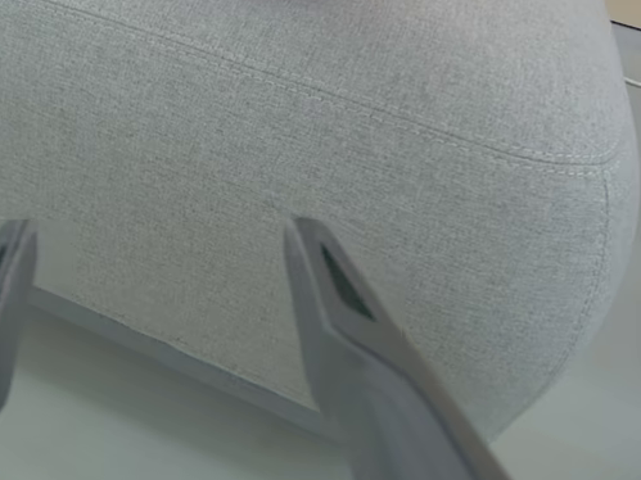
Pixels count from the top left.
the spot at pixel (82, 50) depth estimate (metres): 0.333
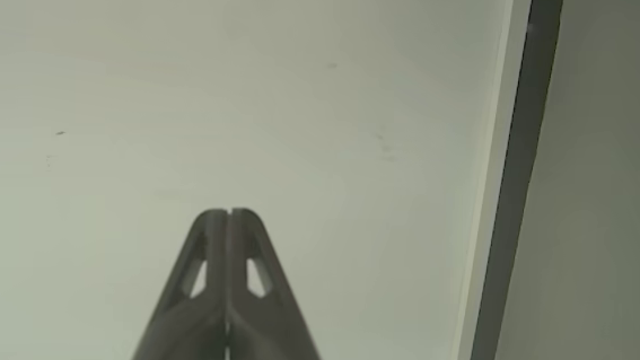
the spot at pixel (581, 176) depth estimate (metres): 0.677
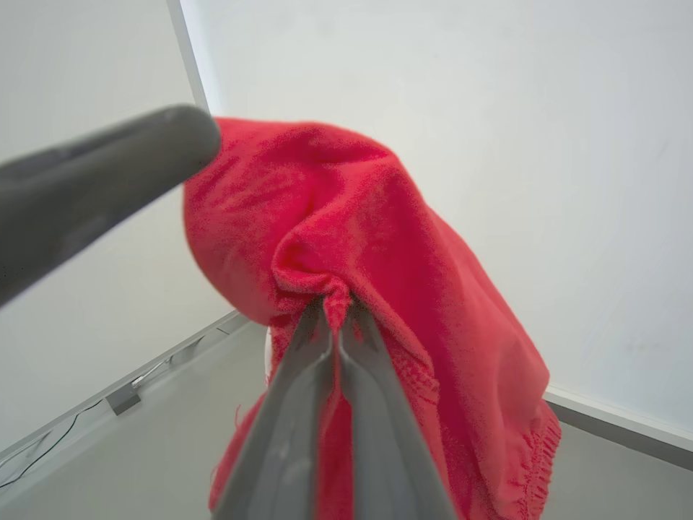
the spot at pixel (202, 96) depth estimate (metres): 0.829
